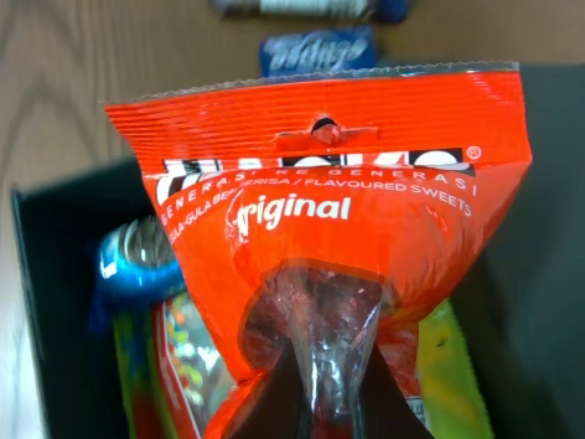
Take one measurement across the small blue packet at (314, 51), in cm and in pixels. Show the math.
Real size ≈ 7.7 cm
Edge pixels: (259, 57), (375, 46)
Size in pixels = √((375 − 259)² + (57 − 46)²) = 117 px
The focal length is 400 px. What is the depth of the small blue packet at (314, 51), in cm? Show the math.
Depth = focal length × real size / size in pixels = 400 × 7.7 / 117 = 26.3 cm
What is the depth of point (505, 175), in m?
0.10
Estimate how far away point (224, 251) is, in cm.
8.9
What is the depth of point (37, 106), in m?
0.29
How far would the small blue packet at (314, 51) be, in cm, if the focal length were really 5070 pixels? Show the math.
Depth = focal length × real size / size in pixels = 5070 × 7.7 / 117 = 333.7 cm
